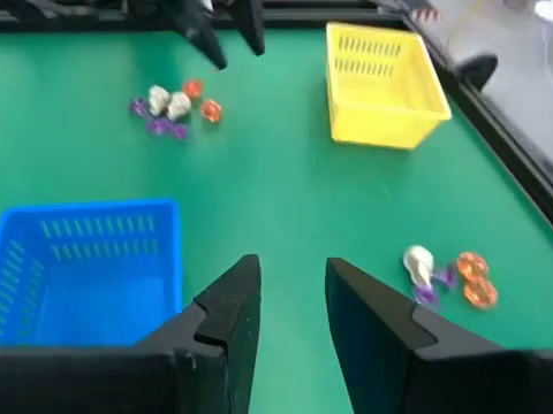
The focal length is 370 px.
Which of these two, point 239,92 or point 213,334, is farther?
point 239,92

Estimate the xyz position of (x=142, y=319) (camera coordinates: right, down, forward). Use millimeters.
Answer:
(-95, 80, 258)

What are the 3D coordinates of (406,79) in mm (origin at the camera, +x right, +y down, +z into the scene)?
(160, -158, 468)

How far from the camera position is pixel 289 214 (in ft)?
1.109

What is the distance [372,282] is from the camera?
8.7 cm

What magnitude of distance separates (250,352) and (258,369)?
18.7 cm

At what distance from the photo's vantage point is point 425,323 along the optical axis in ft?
0.219

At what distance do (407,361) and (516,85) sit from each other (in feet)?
8.220

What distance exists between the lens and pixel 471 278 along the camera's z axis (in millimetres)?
318

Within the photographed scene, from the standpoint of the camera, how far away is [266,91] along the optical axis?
0.451m

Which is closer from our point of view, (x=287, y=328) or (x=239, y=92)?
(x=287, y=328)

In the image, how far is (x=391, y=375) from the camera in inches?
2.57

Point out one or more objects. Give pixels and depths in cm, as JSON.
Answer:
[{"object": "green worktop", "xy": [279, 173], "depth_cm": 36.9}, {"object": "yellow tray", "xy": [384, 85], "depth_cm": 48.9}, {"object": "blue tray", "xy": [76, 270], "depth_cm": 27.3}]

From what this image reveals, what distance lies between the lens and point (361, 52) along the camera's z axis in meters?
0.469

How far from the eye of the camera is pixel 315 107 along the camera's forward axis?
17.41 inches

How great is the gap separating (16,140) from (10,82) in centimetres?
10.2

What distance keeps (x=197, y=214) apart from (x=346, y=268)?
9.57 inches

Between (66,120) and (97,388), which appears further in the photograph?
(66,120)
